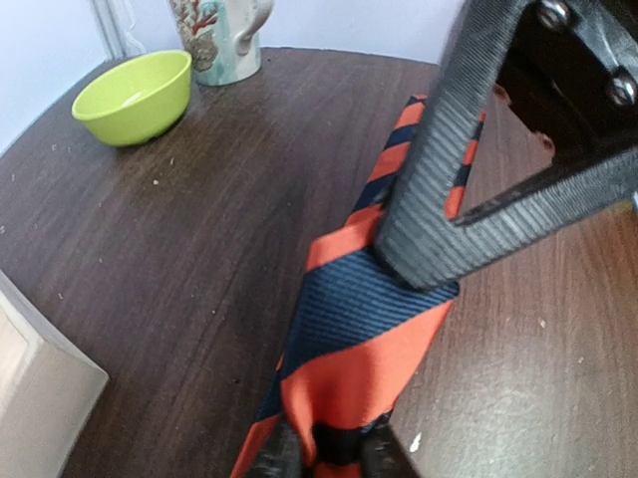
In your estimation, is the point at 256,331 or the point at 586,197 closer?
the point at 586,197

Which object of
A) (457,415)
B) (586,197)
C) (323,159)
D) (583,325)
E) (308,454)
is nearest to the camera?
(586,197)

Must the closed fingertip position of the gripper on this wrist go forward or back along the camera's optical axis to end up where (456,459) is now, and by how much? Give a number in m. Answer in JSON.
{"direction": "forward", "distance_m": 0.027}

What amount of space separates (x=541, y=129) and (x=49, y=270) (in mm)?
281

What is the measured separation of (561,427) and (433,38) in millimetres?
402

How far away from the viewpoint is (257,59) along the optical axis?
311mm

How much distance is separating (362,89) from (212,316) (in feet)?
0.789

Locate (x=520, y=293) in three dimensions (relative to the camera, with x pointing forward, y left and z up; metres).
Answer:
(0.167, -0.109, -0.025)

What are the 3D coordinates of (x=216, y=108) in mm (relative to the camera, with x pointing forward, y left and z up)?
(278, 102, 130)

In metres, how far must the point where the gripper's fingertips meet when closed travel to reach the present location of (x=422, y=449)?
0.061

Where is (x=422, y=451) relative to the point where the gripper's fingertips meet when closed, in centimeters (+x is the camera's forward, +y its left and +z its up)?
(3.1, -4.0, -3.5)

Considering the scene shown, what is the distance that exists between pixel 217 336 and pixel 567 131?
165 mm

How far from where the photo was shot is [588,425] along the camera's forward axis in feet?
0.394

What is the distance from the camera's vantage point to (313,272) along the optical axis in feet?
0.232

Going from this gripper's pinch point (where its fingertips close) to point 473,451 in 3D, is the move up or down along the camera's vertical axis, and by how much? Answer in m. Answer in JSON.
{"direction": "down", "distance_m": 0.037}

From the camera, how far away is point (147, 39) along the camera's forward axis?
0.451 m

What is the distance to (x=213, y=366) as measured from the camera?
148 mm

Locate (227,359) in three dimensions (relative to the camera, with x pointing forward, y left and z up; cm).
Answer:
(15.0, 4.8, -5.3)

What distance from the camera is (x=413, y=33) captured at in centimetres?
33.9

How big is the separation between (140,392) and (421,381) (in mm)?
137

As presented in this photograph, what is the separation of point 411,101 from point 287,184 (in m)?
0.144

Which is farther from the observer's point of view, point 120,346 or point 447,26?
point 447,26

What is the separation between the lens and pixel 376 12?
33.8cm

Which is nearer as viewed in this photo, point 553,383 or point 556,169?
point 556,169

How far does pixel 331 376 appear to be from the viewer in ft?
0.241

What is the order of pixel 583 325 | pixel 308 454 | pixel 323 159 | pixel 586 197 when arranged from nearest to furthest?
pixel 586 197 → pixel 308 454 → pixel 583 325 → pixel 323 159

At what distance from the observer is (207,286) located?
0.569ft
